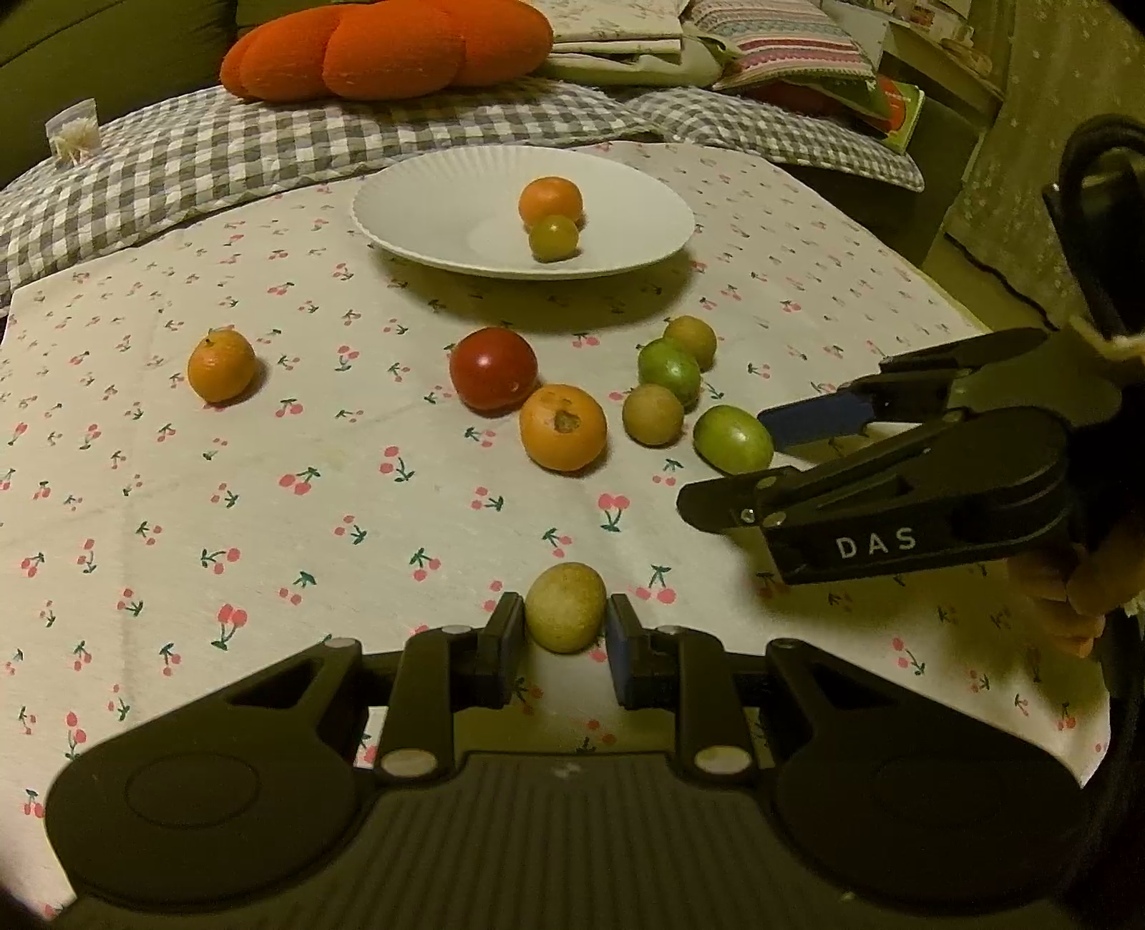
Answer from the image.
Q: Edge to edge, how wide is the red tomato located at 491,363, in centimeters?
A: The red tomato located at 491,363: about 3.6cm.
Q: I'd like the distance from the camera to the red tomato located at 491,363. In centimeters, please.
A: About 21.3cm.
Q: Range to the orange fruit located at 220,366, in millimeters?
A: 206mm, roughly.
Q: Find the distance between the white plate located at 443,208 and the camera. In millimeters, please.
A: Estimated at 320mm.
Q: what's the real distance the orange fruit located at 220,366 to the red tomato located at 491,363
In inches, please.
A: Roughly 5.1in.
